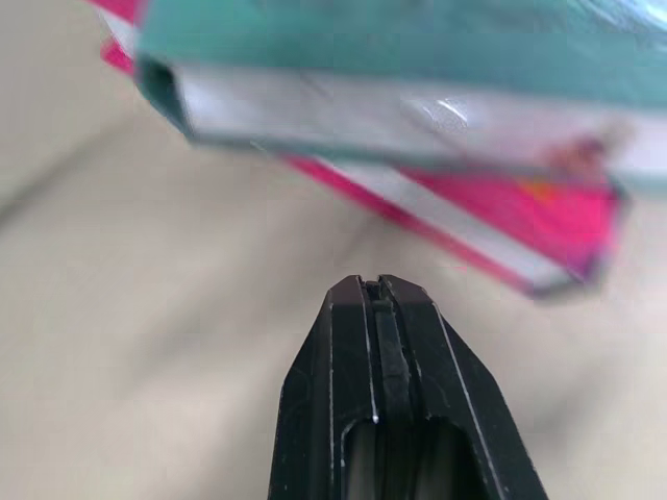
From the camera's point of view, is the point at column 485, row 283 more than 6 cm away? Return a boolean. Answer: true
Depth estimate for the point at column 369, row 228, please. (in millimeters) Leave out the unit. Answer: 136
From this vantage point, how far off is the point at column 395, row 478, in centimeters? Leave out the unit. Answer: 6.0
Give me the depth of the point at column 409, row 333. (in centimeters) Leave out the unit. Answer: 6.8
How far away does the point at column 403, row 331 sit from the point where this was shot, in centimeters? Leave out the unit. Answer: 6.8
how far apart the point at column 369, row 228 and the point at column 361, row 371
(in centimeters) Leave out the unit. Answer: 7.9
